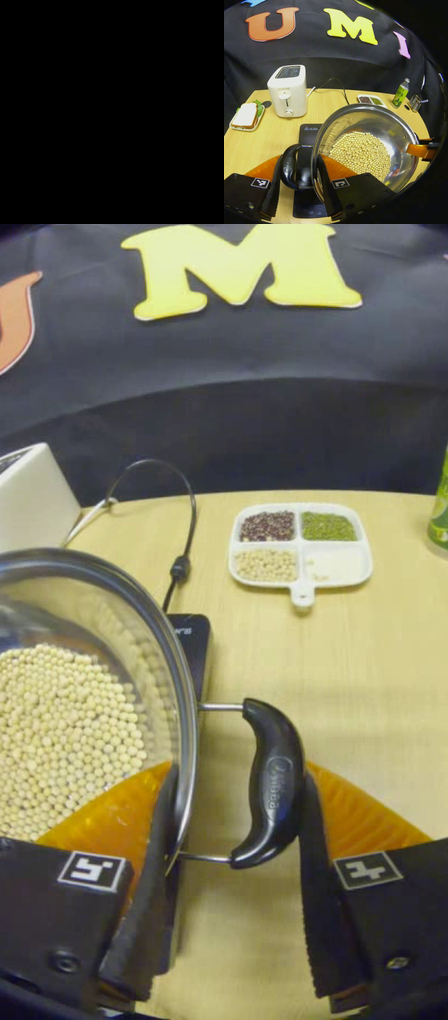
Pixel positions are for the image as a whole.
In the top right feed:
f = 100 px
**Check which of point (336, 181) and the steel pot seen at (378, 124) is farther from the camera.
Options: the steel pot seen at (378, 124) | point (336, 181)**
the steel pot seen at (378, 124)

**Depth comparison between the black induction cooktop seen at (308, 133) and point (232, 106): which is farther?
Options: point (232, 106) | the black induction cooktop seen at (308, 133)**
point (232, 106)

**At what distance from the camera does the white toaster seen at (288, 90) appear?
Options: 9.9in | 5.1in**
9.9in

**Give the depth of the sandwich tray seen at (247, 116) relative to the camera.
Options: 16.1in | 46.0in | 27.2in | 9.5in**
9.5in

**Depth order question: does point (351, 81) come after point (379, 151) going away from the camera?
Options: No | Yes**
Yes

**Let me know whether point (345, 78) is farther from the camera than 10in.
Options: No | Yes**
Yes

